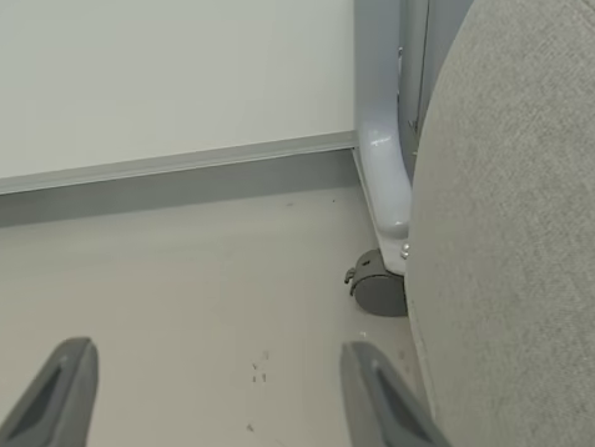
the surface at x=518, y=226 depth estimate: 23.9 cm.
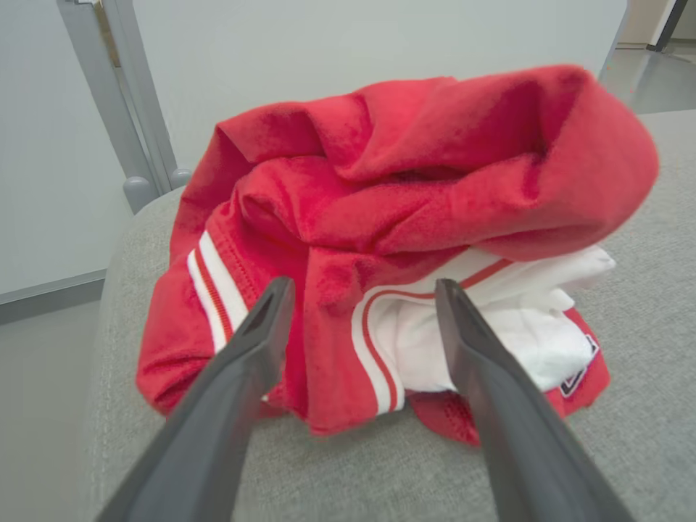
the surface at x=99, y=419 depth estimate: 18.7 cm.
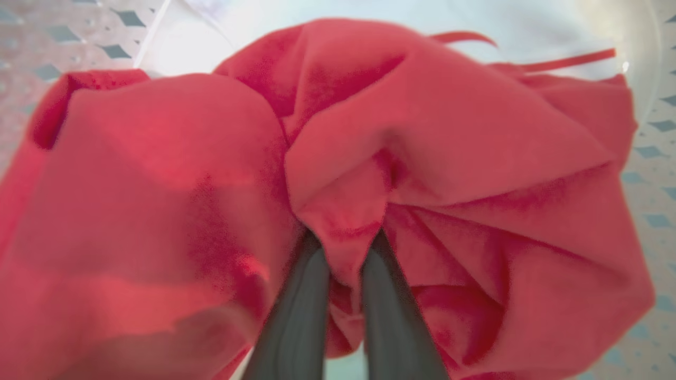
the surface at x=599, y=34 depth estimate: 11.1 cm.
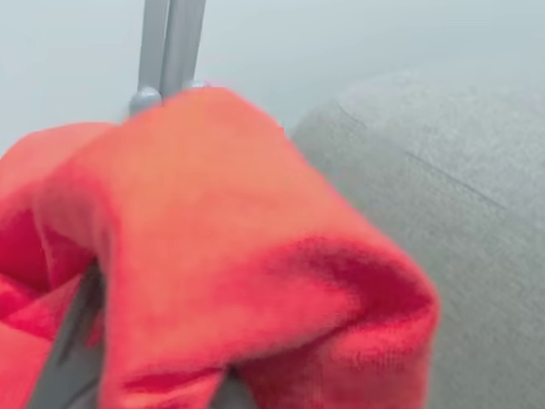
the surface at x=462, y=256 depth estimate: 43.8 cm.
